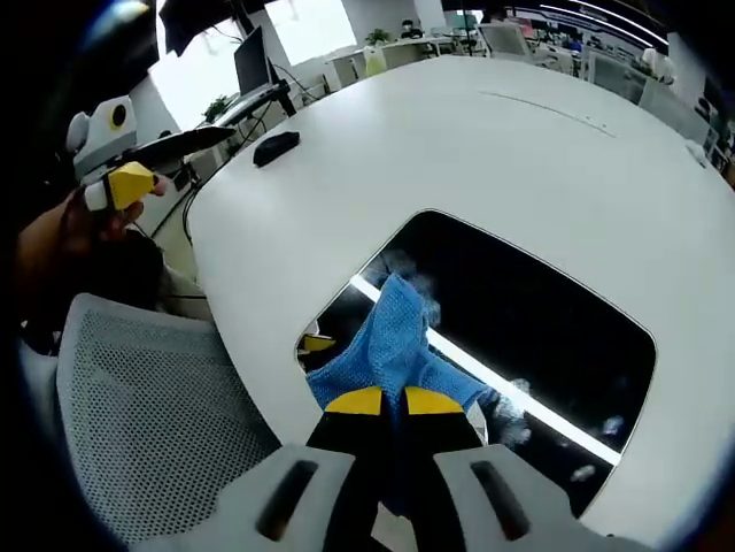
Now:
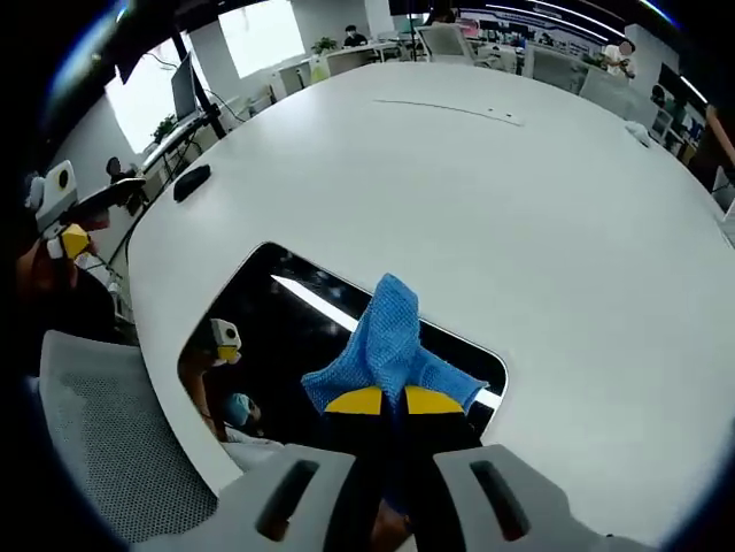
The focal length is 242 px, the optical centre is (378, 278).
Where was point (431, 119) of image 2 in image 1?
[537, 117]
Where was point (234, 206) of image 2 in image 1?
[349, 171]
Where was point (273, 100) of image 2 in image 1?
[328, 88]
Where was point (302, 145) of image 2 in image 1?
[414, 122]
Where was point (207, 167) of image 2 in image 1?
[294, 133]
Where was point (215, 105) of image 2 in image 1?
[284, 81]
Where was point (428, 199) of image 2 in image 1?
[570, 194]
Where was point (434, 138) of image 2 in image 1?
[550, 137]
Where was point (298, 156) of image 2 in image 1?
[415, 132]
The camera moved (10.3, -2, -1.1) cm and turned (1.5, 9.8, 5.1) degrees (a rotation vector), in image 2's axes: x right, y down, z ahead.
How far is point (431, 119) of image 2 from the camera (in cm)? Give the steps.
In image 1: (537, 117)
Lens distortion: too large to triangulate
Estimated depth ≈ 32.4 cm
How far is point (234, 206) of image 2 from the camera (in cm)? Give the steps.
In image 1: (349, 171)
Lens distortion: too large to triangulate
Estimated depth ≈ 27.6 cm
